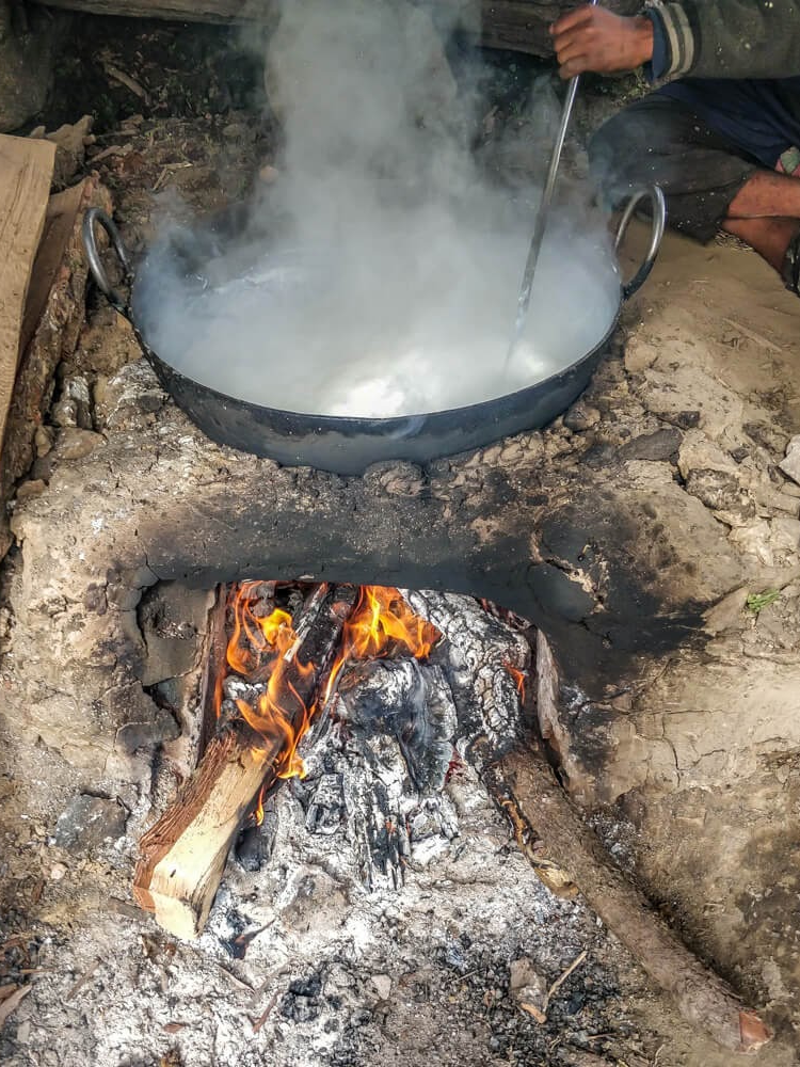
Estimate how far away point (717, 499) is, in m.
1.996
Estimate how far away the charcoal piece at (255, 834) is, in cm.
221.3
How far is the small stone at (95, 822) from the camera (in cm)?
226.6
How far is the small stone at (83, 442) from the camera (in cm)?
227.9
